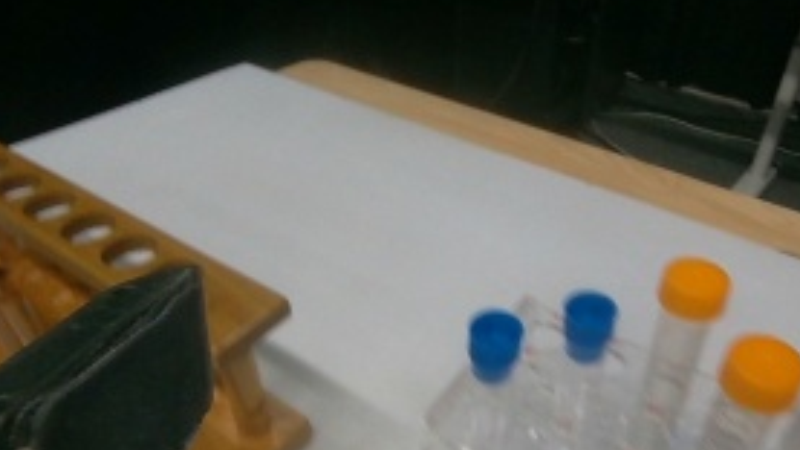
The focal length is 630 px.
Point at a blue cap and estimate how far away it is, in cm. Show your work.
Location: (495, 333)
Opposite edges: (495, 310), (495, 382)
Apparent span = 382 − 310 = 72 px
Actual span ≈ 2.1 cm
Distance = focal length × actual span / apparent span = 630 × 2.1 / 72 = 18.4 cm
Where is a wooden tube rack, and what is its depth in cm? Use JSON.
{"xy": [73, 246], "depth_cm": 26.0}
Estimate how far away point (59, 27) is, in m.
0.76
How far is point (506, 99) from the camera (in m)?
1.69
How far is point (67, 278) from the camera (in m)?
0.35
